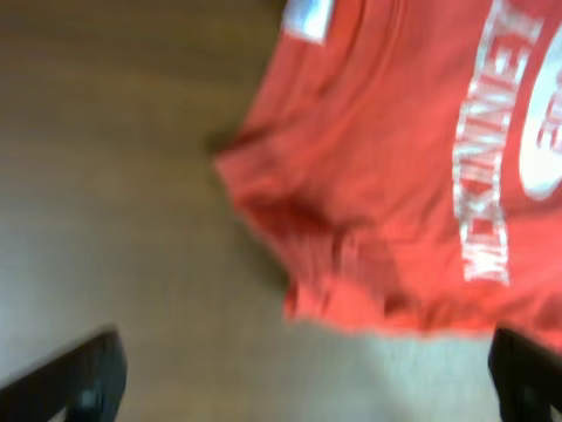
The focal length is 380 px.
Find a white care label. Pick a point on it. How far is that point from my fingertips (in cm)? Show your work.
Where the fingertips would meet: at (306, 346), depth ≈ 9.5 cm
White care label: at (305, 29), depth ≈ 22.0 cm
Forward = object depth - fingertip depth = 22.0 - 9.5 = 12.5 cm
Right of the fingertips ≈ -0.2 cm
Down from the fingertips ≈ -14.0 cm
Total distance = √(forward² + right² + down²) = √(12.5² + (-0.2)² + (-14.0)²) = 18.8 cm
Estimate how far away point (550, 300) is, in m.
0.322
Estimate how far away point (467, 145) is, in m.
0.266
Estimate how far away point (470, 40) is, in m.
0.243
